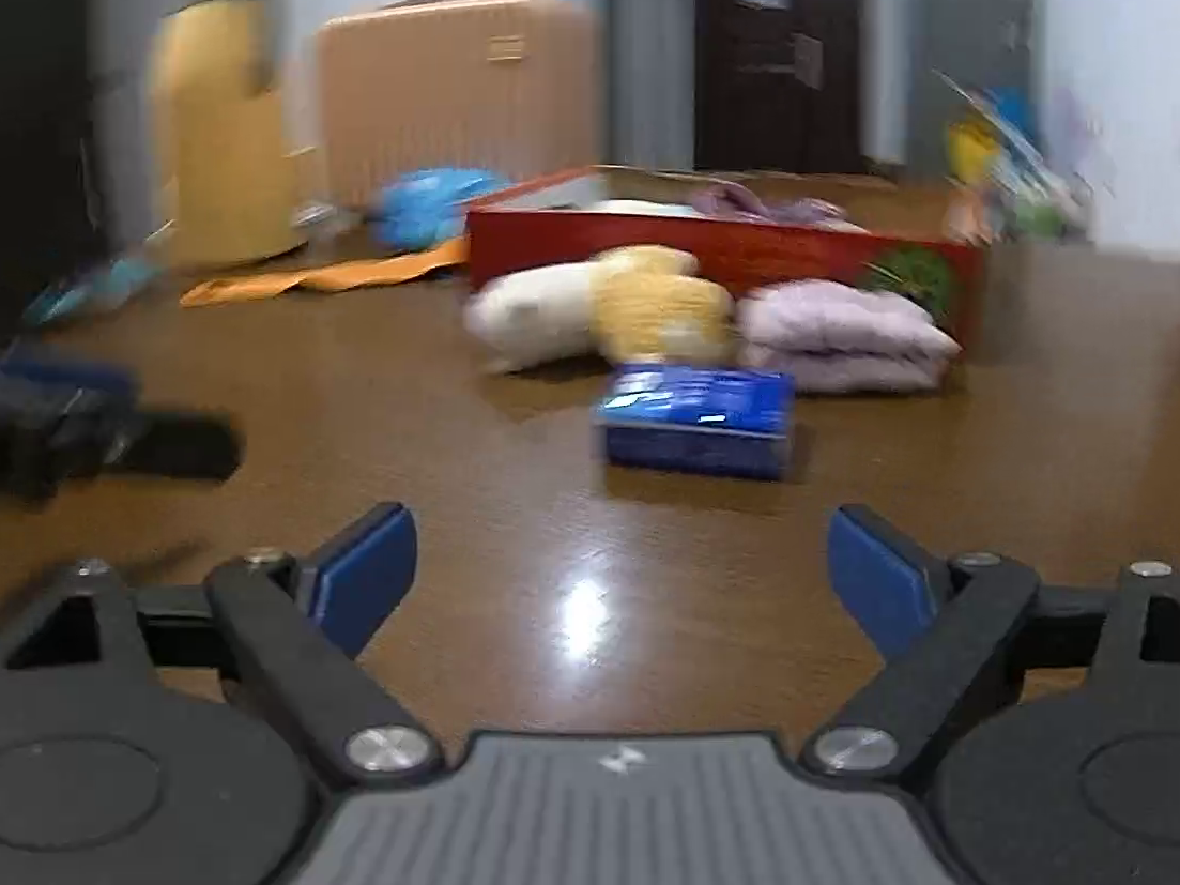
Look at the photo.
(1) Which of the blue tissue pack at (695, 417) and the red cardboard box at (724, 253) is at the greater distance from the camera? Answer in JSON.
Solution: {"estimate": "red cardboard box"}
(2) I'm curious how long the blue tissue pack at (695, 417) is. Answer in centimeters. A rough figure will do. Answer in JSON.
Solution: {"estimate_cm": 8}
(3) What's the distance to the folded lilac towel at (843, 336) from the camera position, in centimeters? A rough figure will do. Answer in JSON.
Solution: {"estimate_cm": 36}
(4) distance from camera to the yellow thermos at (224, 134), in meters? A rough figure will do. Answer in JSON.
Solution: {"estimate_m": 0.63}
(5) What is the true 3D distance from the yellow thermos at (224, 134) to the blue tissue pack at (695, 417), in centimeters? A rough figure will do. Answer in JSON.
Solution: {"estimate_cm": 54}
